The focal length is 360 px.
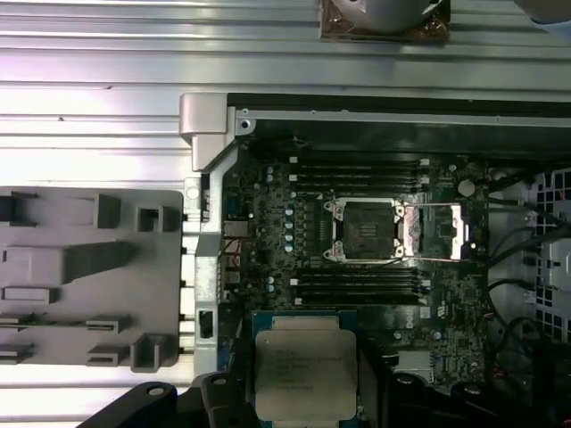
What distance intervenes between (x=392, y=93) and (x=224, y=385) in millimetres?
413

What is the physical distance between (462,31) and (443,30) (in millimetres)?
30

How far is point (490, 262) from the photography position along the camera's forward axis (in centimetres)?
38.9

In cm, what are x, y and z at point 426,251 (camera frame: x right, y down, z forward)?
(16.6, 3.7, 41.2)

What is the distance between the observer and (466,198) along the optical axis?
413 mm

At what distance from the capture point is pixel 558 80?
439 millimetres

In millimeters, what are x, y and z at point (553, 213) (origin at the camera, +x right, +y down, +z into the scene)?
(305, -6, 395)

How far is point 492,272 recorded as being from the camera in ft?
1.396

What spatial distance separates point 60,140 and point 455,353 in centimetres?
53.4

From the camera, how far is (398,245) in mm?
408

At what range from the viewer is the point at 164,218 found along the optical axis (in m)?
0.388

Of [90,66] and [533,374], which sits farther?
[90,66]

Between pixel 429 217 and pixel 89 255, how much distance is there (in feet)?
1.190

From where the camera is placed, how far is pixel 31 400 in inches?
16.38

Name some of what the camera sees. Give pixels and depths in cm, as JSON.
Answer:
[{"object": "cpu", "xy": [304, 374], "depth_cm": 14.8}, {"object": "open socket", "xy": [368, 226], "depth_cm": 40.7}]

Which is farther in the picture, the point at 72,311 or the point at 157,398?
the point at 72,311

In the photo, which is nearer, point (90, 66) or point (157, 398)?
point (157, 398)

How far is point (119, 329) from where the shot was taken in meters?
0.393
